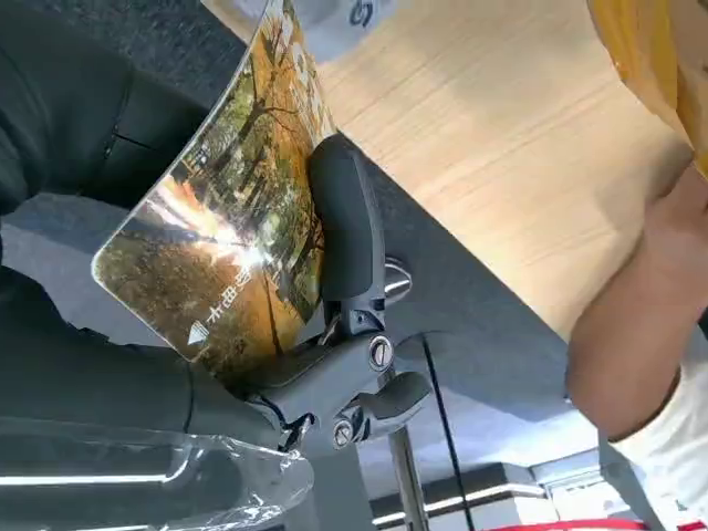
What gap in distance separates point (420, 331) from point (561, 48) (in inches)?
79.20

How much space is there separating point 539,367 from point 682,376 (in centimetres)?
248.3

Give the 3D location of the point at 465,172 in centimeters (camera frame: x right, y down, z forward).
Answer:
(6.6, -5.6, 29.1)

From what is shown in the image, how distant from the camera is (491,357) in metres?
2.60

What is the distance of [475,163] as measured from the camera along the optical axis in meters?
0.29

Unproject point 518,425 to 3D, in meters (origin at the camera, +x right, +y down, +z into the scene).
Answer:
(1.318, 1.289, 3.889)

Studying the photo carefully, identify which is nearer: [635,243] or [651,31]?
[651,31]

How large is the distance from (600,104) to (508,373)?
2.79 m

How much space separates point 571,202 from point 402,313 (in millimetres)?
1727

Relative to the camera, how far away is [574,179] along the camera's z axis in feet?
1.03

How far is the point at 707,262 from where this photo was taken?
1.047ft

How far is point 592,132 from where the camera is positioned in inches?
11.20

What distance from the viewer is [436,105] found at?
0.25 m

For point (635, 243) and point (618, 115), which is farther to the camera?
point (635, 243)

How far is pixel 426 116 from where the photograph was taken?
0.834ft

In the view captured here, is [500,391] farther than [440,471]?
No

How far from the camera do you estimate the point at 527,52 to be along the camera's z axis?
235 millimetres

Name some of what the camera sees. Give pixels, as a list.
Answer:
- card [219,237]
